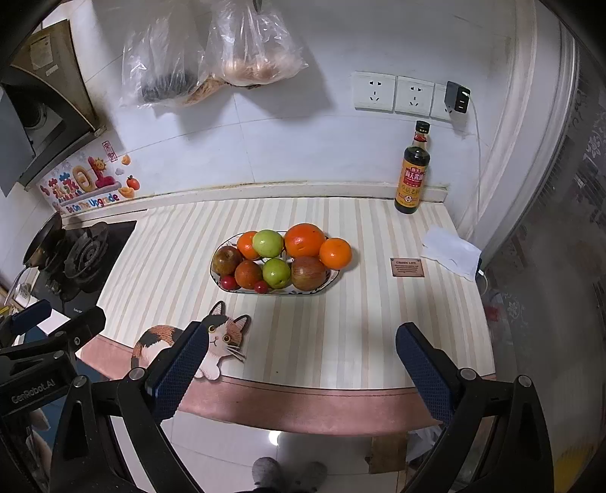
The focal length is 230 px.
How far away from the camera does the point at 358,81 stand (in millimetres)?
371

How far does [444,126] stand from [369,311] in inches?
18.29

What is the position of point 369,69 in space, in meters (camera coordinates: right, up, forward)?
(0.137, 0.380, 0.347)

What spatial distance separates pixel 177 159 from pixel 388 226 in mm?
602

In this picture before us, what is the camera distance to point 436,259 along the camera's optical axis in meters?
0.466

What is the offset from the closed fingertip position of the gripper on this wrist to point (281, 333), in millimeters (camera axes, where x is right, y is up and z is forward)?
(-37, -102, 285)

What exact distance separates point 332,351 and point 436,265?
302 millimetres

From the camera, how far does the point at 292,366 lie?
1.231 feet

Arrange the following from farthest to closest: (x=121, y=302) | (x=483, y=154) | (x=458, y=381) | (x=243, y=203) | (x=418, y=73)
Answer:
(x=243, y=203) → (x=121, y=302) → (x=483, y=154) → (x=418, y=73) → (x=458, y=381)

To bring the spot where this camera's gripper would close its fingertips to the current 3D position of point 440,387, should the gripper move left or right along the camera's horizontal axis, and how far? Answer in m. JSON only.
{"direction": "right", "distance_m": 0.050}

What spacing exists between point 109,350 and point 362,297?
23.88 inches

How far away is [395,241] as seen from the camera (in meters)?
0.518

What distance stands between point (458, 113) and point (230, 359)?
0.721 m

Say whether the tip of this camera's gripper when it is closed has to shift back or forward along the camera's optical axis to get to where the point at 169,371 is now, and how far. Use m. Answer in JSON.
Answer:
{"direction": "back", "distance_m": 0.058}

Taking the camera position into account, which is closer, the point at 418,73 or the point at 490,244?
the point at 418,73

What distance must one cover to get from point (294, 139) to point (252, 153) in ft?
0.379

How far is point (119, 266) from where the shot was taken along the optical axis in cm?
54.9

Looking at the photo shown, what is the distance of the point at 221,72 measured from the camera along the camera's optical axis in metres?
0.307

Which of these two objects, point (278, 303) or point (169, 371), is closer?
point (169, 371)

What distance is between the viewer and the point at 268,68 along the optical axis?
0.963 feet

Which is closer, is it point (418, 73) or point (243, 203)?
point (418, 73)

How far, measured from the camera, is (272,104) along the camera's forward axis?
436 millimetres

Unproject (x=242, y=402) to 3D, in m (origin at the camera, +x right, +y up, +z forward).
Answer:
(-0.100, -0.249, 0.339)

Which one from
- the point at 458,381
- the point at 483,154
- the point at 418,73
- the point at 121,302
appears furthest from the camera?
the point at 121,302

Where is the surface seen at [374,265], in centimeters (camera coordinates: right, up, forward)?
(15.6, -1.7, 48.4)

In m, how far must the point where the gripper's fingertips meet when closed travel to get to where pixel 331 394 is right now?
0.288

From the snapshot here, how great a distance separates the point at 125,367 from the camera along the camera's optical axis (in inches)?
14.59
